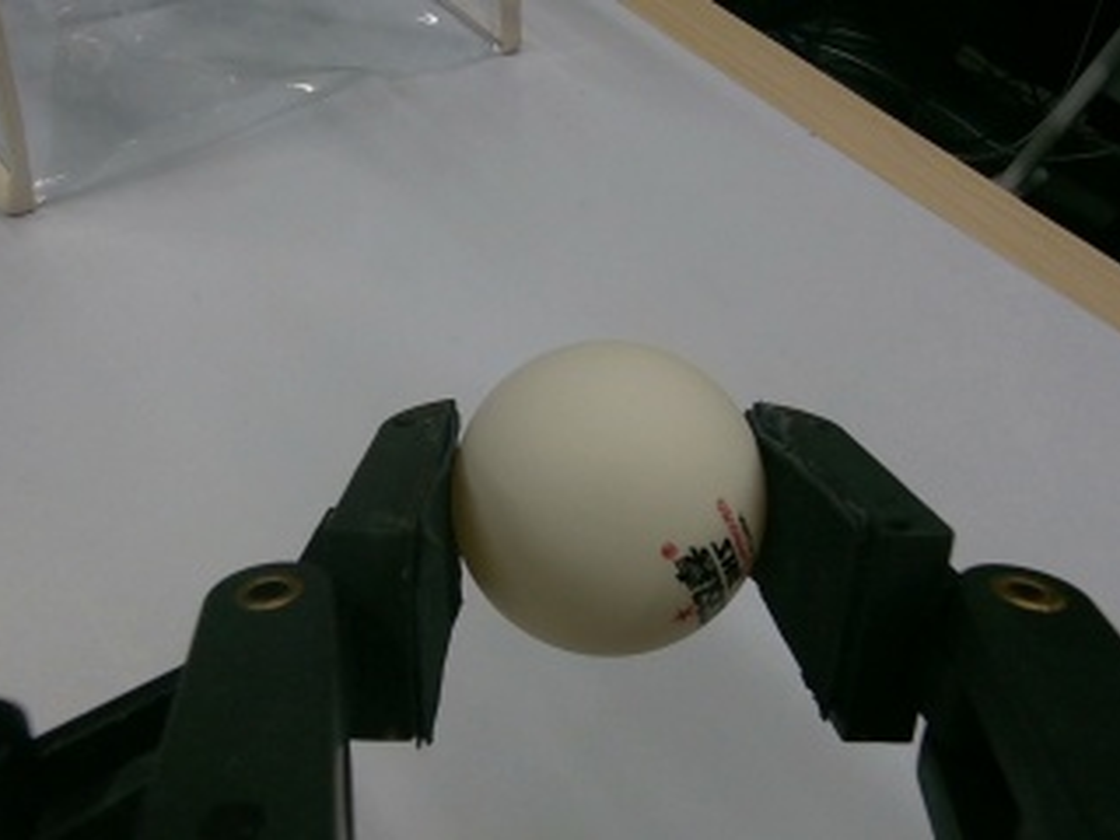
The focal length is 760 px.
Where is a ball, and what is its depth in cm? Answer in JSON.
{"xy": [610, 495], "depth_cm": 7.9}
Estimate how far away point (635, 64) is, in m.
0.396
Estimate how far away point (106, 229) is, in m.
0.276
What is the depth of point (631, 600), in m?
0.080
